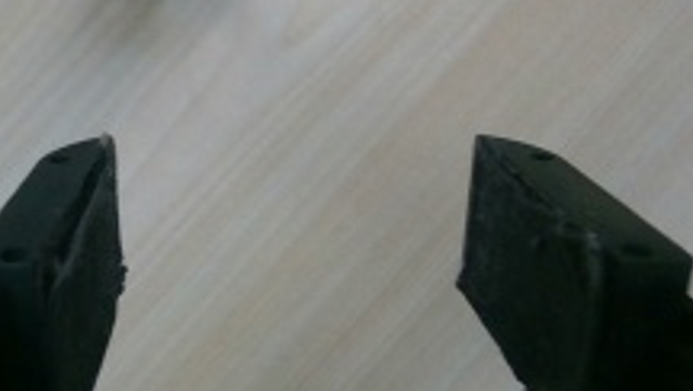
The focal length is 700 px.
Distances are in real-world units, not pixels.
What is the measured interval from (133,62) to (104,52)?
0.012 metres

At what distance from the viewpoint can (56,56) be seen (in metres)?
0.261

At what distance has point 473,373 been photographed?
0.276 m

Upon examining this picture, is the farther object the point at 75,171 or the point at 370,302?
the point at 370,302

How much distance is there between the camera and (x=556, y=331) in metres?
0.084

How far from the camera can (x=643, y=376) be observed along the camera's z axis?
79mm

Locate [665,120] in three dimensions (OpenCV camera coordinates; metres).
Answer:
(0.120, -0.030, 0.286)

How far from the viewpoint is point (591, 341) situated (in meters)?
0.078

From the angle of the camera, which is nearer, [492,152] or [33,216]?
[33,216]

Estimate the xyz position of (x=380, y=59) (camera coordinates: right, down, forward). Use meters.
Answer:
(0.012, -0.054, 0.274)

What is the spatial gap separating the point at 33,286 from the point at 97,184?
0.077 ft

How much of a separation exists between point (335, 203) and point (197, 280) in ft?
0.199

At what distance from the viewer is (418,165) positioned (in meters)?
0.275

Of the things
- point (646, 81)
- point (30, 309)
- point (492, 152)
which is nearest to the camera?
point (30, 309)

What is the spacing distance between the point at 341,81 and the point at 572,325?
0.202 m

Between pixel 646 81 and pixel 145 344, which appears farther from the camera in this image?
pixel 646 81

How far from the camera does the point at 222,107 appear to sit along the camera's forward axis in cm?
26.8

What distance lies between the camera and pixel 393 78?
27.5cm

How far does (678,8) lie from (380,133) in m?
0.126

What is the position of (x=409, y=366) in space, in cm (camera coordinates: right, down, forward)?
(2.2, 6.4, 27.4)

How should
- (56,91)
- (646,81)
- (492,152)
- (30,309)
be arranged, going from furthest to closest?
1. (646,81)
2. (56,91)
3. (492,152)
4. (30,309)

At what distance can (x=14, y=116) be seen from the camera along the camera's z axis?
25.8cm

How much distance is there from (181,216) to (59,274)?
197 mm
